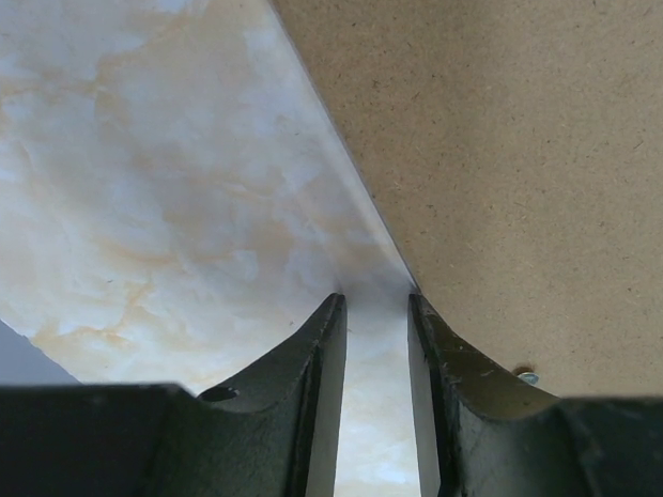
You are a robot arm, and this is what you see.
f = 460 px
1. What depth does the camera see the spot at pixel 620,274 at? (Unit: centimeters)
Depth: 12.7 centimeters.
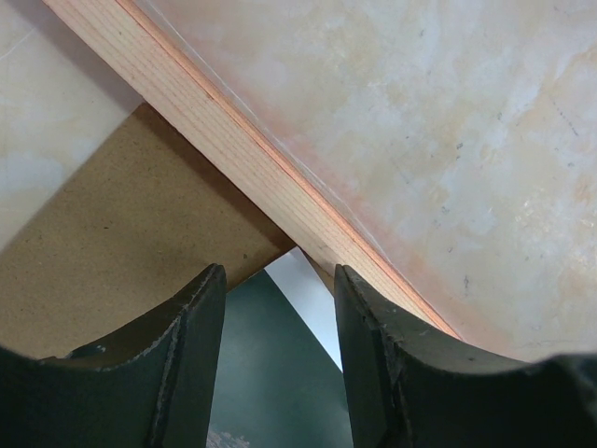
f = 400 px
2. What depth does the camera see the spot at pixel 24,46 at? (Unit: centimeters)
Depth: 12.9 centimeters.
